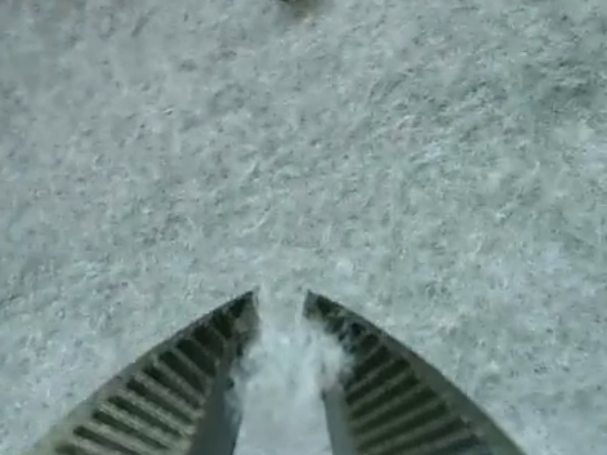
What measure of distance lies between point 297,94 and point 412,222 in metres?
0.062

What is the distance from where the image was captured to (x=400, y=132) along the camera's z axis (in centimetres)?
24.0

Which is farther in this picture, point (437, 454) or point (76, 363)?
point (76, 363)

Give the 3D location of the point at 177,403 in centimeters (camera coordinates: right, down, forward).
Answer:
(-1.9, 2.6, 10.3)

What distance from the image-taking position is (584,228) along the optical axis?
0.224 metres

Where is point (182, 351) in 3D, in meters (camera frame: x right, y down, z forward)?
(-0.020, 0.021, 0.116)

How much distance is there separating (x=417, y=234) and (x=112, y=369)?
124 mm

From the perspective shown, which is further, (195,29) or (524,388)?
(195,29)

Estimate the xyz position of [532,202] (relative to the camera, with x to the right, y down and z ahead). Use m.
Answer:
(0.074, -0.008, 0.228)

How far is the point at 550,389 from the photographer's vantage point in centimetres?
22.4

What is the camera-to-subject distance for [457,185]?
9.21 inches

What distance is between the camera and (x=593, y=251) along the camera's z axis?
0.732ft

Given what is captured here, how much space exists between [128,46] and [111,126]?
0.032 meters

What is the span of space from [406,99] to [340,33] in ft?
0.113

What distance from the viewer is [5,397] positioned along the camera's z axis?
27.2 cm

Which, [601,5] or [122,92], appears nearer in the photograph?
[601,5]

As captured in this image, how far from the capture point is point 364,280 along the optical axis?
0.787 ft

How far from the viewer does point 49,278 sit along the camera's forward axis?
0.270m

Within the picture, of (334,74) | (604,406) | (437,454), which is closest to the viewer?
(437,454)

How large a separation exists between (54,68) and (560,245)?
20.2 cm

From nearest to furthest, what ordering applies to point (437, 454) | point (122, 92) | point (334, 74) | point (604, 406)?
point (437, 454)
point (604, 406)
point (334, 74)
point (122, 92)

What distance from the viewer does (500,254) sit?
230mm

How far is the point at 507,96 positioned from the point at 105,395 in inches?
6.91
